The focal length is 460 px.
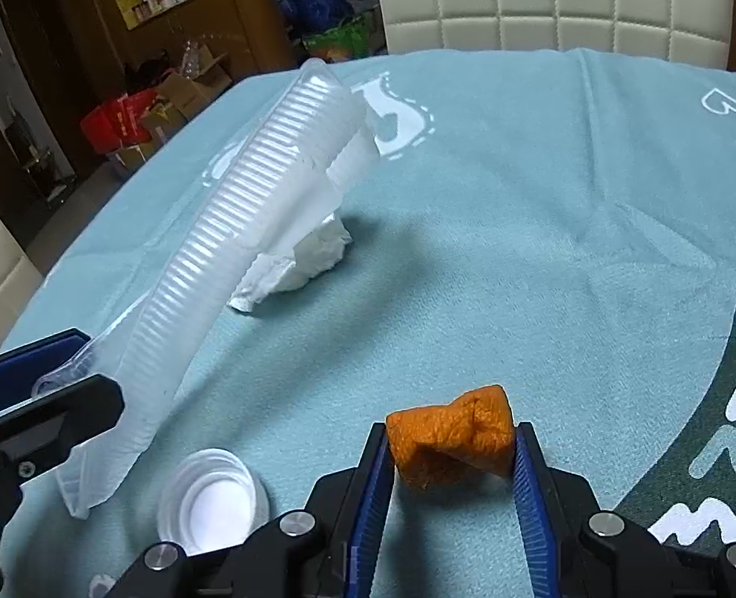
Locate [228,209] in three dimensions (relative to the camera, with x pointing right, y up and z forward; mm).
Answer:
(-43, 27, 134)

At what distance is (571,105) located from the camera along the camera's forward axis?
252 millimetres

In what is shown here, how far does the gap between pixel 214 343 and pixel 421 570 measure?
0.128 meters

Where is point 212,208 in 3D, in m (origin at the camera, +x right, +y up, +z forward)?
(-0.049, 0.028, 0.135)

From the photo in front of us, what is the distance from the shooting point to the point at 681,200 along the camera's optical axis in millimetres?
173

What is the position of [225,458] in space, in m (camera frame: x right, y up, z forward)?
(-0.051, -0.053, 0.146)

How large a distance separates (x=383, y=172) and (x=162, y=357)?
15.7 cm

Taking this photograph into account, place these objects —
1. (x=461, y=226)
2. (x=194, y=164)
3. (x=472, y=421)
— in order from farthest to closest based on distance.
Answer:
(x=194, y=164) > (x=461, y=226) > (x=472, y=421)

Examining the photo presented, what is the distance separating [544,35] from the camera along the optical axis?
0.413 metres

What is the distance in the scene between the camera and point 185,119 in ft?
6.725

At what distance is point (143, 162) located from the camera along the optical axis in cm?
217.2

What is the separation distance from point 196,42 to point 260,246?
91.45 inches

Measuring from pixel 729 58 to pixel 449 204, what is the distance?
428mm

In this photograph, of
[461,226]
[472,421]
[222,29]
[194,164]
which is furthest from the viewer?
[222,29]

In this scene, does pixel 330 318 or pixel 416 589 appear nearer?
pixel 416 589

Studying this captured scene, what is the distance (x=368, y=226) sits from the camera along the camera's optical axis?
215 mm

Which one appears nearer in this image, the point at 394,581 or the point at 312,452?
the point at 394,581

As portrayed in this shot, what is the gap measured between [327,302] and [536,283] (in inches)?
3.29

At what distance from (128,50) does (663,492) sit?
2.793 metres

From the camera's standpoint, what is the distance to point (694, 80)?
25.7cm

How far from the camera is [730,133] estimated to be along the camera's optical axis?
0.201 meters

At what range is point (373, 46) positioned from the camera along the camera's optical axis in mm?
2437

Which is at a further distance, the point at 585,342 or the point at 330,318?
the point at 330,318
